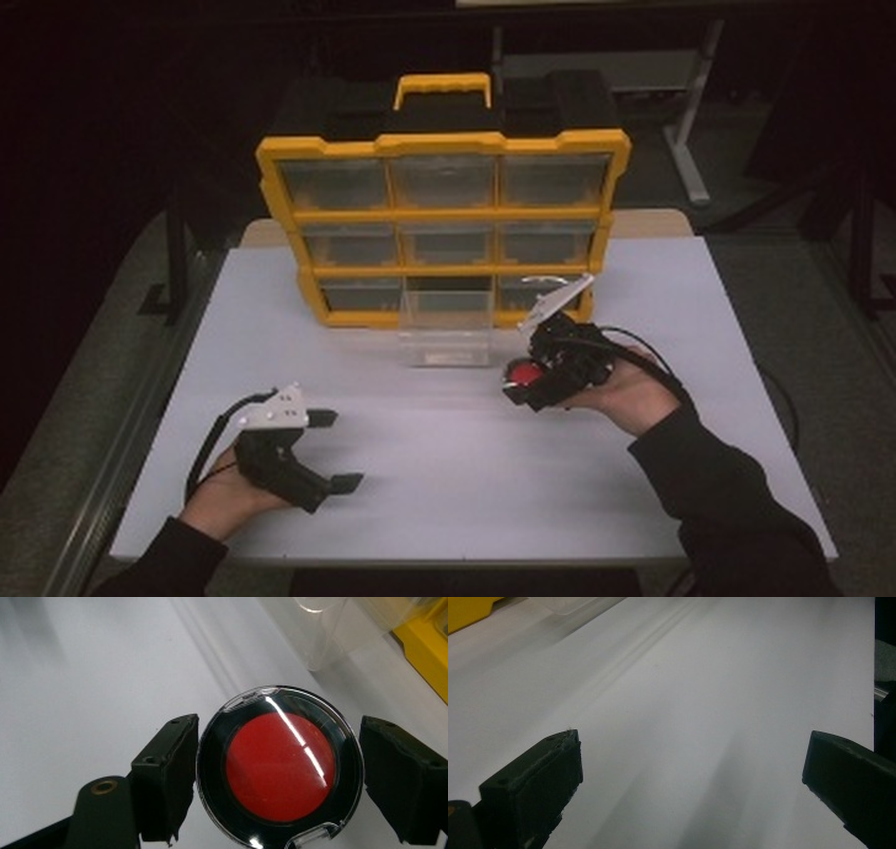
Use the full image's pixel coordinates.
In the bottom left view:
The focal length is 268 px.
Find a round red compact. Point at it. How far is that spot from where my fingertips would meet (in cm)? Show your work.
Where the fingertips would meet: at (272, 732), depth ~ 11.2 cm
Round red compact: at (280, 768), depth ~ 8.2 cm
Ahead = object depth - fingertip depth = 8.2 - 11.2 = -3.0 cm
Right of the fingertips ~ 0.0 cm
Down from the fingertips ~ 0.9 cm
Straight-line distance = sqrt(ahead**2 + right**2 + down**2) = sqrt((-3.0)**2 + 0.0**2 + 0.9**2) = 3.1 cm
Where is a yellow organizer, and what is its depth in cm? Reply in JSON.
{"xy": [446, 681], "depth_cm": 17.9}
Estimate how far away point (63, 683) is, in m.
0.20
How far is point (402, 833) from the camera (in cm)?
7.1
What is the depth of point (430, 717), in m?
0.19
